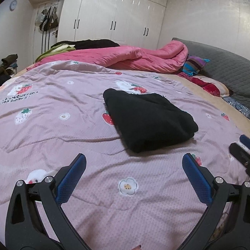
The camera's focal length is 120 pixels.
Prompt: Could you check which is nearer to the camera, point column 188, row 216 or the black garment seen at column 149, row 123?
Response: point column 188, row 216

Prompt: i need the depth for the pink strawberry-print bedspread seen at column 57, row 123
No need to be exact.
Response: about 0.28 metres

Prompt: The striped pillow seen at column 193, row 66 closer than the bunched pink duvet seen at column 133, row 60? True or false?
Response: false

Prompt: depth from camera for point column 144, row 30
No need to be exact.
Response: about 2.11 metres

